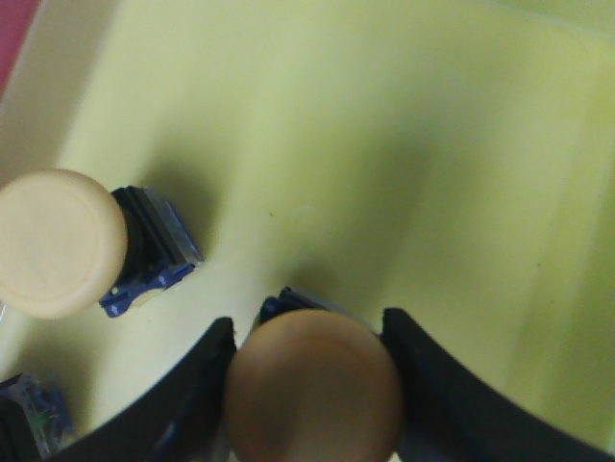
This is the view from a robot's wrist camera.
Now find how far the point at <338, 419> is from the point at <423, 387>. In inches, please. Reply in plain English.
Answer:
The direct distance between the point at <423, 387> and the point at <338, 419> works out to 0.7 inches.
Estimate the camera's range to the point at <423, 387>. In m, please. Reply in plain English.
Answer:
The point at <423, 387> is at a depth of 0.081 metres.
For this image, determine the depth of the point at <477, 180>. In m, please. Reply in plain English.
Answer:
The range from the camera to the point at <477, 180> is 0.192 metres.
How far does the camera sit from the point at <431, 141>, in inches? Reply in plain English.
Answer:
The point at <431, 141> has a depth from the camera of 7.7 inches.
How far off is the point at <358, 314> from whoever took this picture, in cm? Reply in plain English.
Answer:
In camera coordinates, the point at <358, 314> has a depth of 18.9 centimetres.
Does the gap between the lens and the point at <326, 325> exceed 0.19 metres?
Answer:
no
